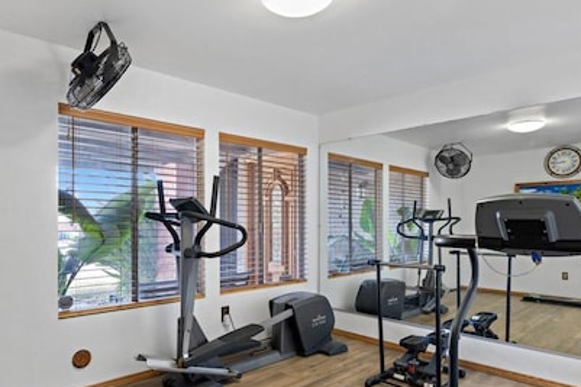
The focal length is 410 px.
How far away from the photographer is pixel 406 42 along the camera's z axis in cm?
294

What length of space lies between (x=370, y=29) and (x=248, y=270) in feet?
7.80

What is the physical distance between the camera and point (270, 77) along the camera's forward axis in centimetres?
356

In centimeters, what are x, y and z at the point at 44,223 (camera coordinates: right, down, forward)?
(-166, 21, 266)

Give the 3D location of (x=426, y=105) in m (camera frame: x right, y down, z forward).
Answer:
(1.22, -0.79, 3.90)

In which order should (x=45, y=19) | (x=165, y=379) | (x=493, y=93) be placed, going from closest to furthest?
(x=45, y=19) < (x=165, y=379) < (x=493, y=93)

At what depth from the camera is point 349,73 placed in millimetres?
3500

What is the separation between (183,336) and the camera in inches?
111

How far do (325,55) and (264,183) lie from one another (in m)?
1.51

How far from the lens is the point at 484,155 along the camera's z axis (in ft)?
12.1

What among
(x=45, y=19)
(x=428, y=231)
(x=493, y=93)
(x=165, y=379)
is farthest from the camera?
(x=428, y=231)

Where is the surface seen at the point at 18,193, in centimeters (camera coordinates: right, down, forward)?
(-177, 0, 258)

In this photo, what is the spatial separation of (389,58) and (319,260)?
2.32 m

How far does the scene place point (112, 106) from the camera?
10.1ft

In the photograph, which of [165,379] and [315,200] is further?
[315,200]

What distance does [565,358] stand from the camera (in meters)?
2.97

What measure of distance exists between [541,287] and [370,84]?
7.21 ft

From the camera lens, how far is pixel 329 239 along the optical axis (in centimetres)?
469

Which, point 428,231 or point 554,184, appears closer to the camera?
point 554,184

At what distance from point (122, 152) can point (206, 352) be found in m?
1.65

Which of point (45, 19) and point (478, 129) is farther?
point (478, 129)

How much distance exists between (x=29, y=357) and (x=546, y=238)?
2963 mm

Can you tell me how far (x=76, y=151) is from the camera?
9.56ft
